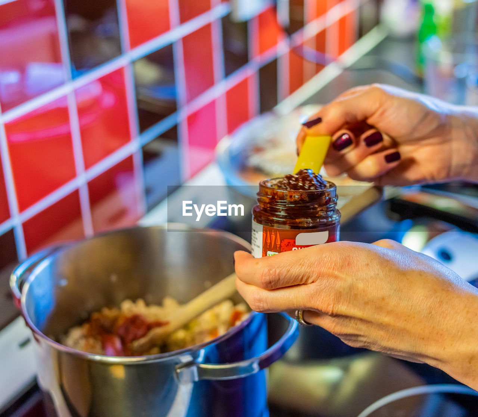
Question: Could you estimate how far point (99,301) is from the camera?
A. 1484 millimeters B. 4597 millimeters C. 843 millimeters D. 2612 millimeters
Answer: C

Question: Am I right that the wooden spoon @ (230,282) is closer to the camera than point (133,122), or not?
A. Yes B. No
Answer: A

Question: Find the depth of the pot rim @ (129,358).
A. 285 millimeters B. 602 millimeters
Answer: B

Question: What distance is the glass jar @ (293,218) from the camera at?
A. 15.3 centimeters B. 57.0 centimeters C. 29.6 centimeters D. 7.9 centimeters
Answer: B

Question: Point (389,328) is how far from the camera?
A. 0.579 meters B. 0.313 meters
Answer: A

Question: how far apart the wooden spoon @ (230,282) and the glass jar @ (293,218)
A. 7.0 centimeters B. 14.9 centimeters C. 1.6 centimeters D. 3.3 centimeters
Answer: B

